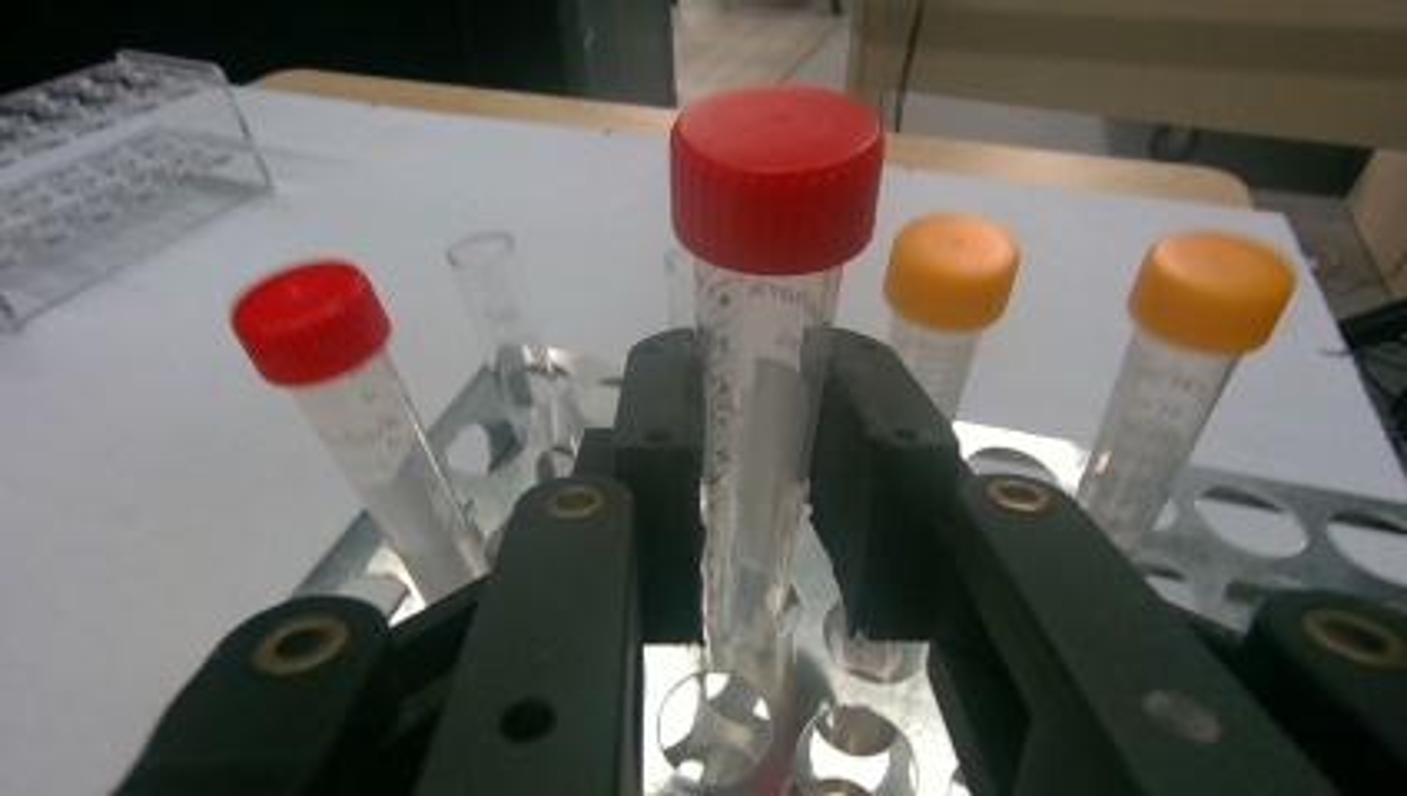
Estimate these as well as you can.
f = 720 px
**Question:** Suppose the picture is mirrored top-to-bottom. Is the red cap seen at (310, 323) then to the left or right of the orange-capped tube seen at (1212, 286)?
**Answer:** left

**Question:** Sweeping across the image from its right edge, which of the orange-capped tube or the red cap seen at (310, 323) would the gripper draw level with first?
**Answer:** the orange-capped tube

